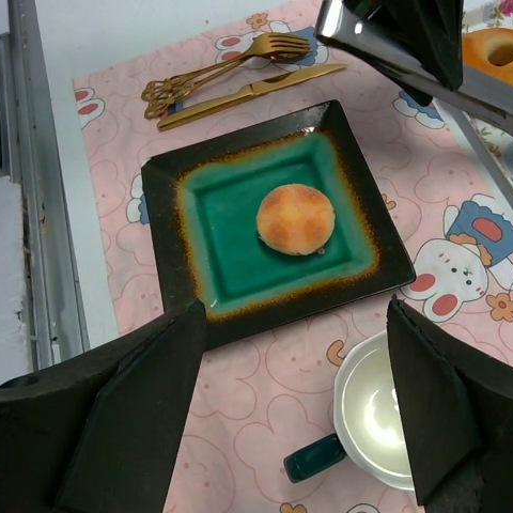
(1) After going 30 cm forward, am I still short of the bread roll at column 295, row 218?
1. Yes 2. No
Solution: 2.
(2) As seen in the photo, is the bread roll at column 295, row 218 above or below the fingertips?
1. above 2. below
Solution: 1.
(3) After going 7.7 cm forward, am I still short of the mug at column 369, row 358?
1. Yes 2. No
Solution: 2.
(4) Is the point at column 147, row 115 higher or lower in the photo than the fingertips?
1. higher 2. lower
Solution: 1.
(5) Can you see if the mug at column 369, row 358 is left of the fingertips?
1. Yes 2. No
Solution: 2.
